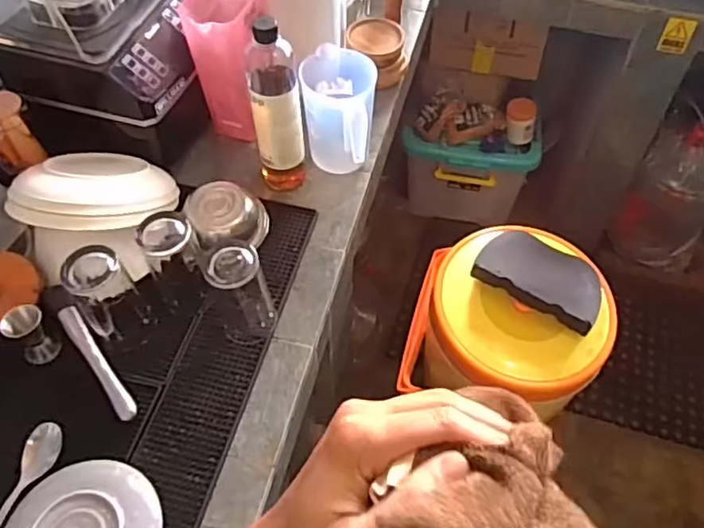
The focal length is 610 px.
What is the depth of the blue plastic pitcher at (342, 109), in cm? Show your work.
Edge pixels: (342, 47), (327, 174)
Real size ≈ 19.4 cm
Size in pixels = √((342 − 327)² + (174 − 47)²) = 128 px
Depth = focal length × real size ÷ size in pixels = 610 × 19.4 ÷ 128 = 92.5 cm
